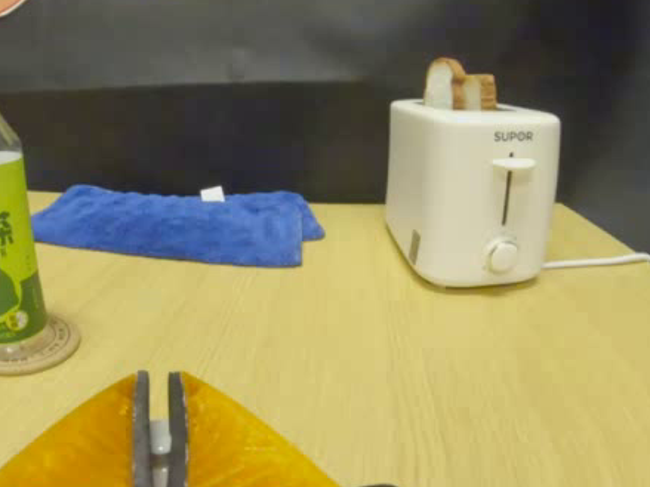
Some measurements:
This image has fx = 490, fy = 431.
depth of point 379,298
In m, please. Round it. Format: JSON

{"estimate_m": 0.39}

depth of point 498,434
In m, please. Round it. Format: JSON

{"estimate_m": 0.22}

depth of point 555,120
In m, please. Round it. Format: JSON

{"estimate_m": 0.35}

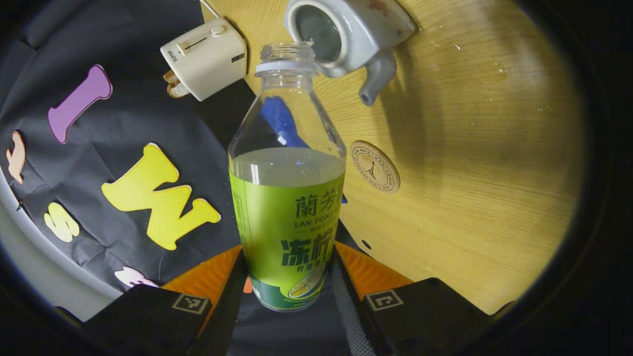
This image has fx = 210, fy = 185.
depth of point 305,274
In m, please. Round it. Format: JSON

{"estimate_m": 0.11}

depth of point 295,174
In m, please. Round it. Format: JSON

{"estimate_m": 0.08}

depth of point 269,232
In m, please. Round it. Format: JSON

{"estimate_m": 0.09}

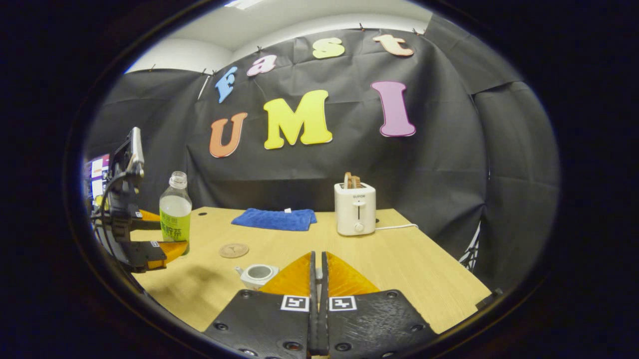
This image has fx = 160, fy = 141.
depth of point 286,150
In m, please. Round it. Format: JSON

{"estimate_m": 0.73}

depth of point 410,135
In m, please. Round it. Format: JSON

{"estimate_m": 0.54}

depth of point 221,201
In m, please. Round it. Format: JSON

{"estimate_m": 0.85}

